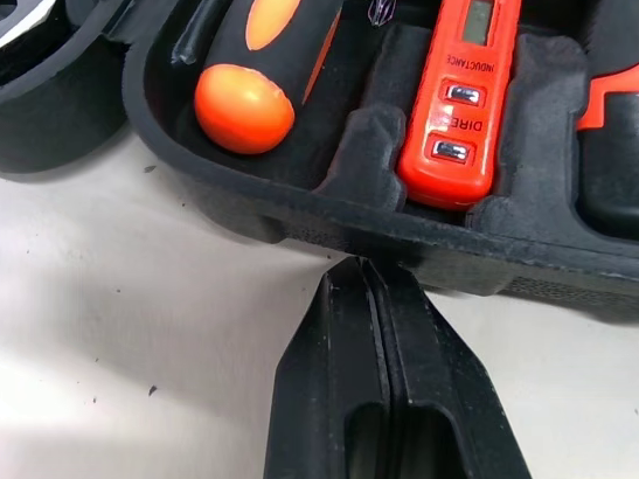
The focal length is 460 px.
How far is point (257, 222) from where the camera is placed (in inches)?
3.51

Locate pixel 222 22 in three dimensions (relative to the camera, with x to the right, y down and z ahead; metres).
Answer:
(-0.021, -0.048, 0.103)

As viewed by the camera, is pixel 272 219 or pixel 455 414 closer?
pixel 455 414

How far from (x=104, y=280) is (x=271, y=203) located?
0.172ft

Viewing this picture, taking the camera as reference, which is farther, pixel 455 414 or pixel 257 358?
pixel 257 358

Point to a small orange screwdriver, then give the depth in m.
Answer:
(463, 80), 0.098 m

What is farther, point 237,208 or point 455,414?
point 237,208

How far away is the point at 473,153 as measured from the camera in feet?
0.293

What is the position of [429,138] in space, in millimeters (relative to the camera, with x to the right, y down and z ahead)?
(22, -20, 92)

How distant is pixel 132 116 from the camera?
0.083 m

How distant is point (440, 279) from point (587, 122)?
0.047 m

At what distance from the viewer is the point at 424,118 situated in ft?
0.308

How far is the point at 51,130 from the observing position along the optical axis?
10.0 centimetres

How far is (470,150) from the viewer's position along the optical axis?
90 mm

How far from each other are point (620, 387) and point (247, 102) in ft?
0.321

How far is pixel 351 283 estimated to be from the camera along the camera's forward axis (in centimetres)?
8.1

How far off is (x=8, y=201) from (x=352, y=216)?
0.298 ft

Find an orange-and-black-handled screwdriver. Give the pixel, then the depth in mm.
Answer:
(263, 56), 98 mm

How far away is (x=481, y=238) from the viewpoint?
6.8cm
